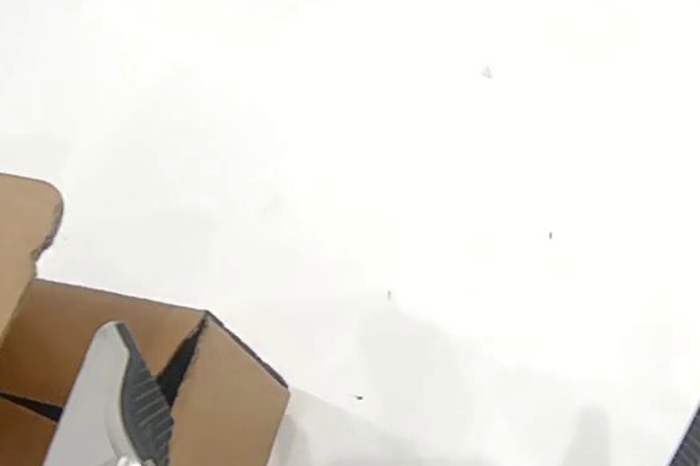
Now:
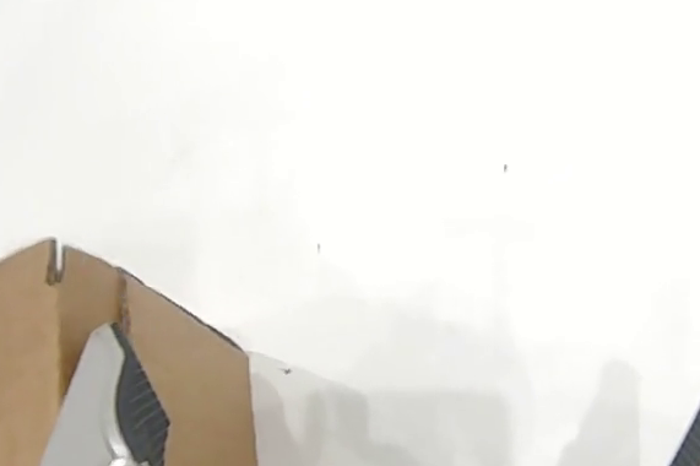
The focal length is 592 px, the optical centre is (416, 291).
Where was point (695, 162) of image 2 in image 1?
out of view
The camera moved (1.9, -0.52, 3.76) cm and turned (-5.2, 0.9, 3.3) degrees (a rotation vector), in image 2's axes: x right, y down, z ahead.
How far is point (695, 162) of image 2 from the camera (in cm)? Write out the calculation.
Same point in image 1: out of view, so can't triangulate
Depth ≈ 22.5 cm
